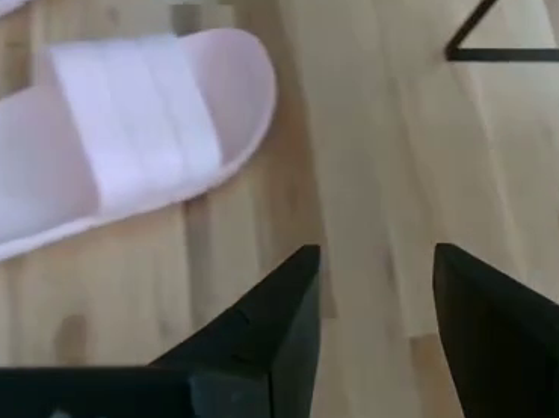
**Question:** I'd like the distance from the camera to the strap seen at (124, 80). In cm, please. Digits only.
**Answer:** 26

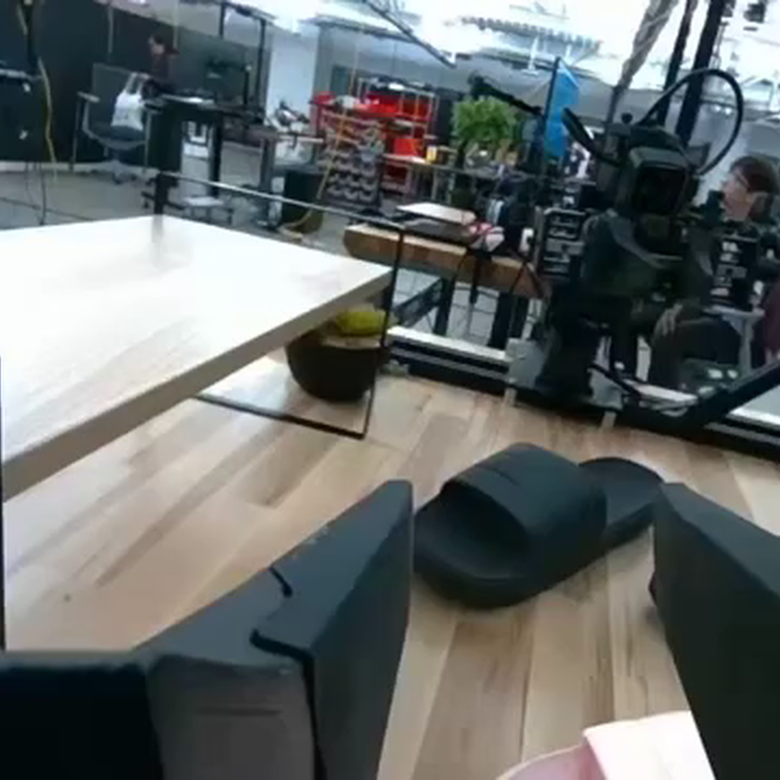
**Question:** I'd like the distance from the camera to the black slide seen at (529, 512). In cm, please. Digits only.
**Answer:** 43

